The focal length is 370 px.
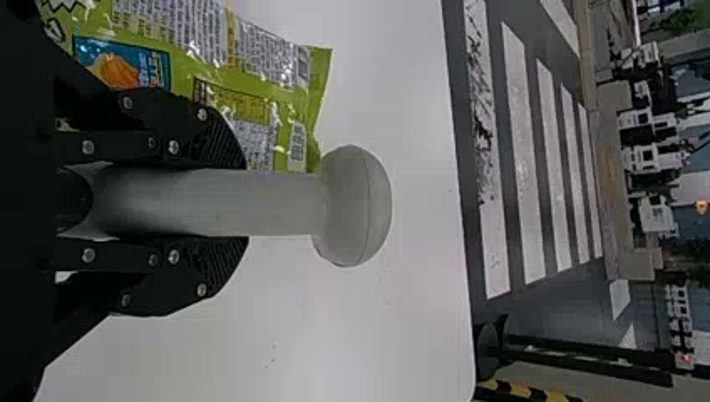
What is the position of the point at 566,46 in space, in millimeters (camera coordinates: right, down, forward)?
(2862, -2133, 5011)

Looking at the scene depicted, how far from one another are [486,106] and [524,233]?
3.639ft

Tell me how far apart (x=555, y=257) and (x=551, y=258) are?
13.3cm

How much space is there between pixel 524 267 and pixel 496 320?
695 millimetres

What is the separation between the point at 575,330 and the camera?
150.15 inches

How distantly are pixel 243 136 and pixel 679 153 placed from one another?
9985 mm

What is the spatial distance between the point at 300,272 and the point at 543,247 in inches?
135.23

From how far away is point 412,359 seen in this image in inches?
18.70

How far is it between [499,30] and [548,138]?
1.34 m

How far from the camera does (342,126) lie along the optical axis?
42.3 centimetres

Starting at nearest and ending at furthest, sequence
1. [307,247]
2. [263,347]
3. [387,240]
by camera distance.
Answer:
[263,347] → [307,247] → [387,240]

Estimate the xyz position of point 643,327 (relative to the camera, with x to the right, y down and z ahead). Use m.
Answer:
(6.064, 2.747, 7.721)

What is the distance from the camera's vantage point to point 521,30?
353.8 cm

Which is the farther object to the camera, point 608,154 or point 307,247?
point 608,154

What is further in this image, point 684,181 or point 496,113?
point 684,181

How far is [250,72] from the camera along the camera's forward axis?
0.28 meters

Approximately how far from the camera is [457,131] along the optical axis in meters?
2.30

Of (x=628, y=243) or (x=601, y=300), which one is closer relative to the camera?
(x=601, y=300)

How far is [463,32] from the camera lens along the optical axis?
2511 millimetres

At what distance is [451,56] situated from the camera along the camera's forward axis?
2.34m

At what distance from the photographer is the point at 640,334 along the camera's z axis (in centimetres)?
733.9

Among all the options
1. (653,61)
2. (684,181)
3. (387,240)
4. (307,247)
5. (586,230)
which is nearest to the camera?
(307,247)

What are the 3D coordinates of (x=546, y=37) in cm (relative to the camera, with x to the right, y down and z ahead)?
(217.1, -189.1, 421.5)
